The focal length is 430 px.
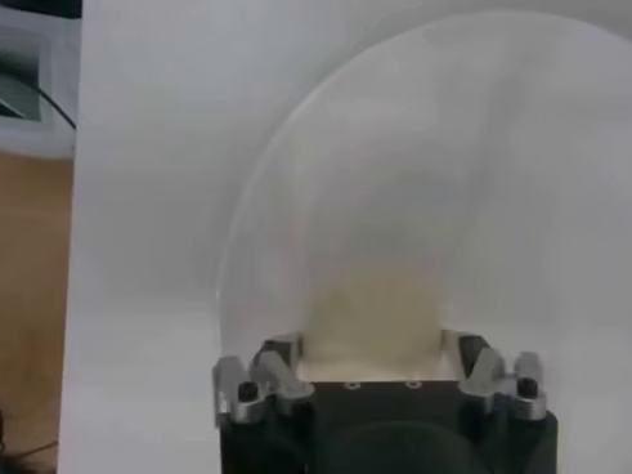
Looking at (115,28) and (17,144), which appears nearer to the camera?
(115,28)

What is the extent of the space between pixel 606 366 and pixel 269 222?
0.720ft

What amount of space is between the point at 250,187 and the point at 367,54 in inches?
3.70

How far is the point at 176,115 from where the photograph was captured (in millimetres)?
235

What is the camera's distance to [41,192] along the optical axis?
0.988 metres

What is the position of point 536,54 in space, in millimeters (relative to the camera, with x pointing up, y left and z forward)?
(97, -117, 216)

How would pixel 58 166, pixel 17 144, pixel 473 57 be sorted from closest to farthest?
pixel 473 57 < pixel 17 144 < pixel 58 166

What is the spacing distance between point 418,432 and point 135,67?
0.223 meters

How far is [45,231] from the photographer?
0.992 meters

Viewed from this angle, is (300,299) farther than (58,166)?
No

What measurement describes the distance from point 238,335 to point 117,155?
0.116m

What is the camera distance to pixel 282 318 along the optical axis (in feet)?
0.771

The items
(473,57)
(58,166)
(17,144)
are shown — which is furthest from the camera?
(58,166)

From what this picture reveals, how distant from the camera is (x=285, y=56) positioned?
0.765ft

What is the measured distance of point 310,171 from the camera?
23.0 centimetres

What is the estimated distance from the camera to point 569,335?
0.239m

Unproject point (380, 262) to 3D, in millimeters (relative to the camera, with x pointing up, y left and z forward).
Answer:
(-14, -36, 235)

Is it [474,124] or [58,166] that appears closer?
[474,124]

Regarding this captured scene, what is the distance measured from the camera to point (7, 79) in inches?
29.51

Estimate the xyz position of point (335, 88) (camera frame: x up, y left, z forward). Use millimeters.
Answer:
(79, -11, 228)

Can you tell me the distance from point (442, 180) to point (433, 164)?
0.035ft

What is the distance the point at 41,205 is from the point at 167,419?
0.927m

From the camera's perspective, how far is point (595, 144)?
0.228m
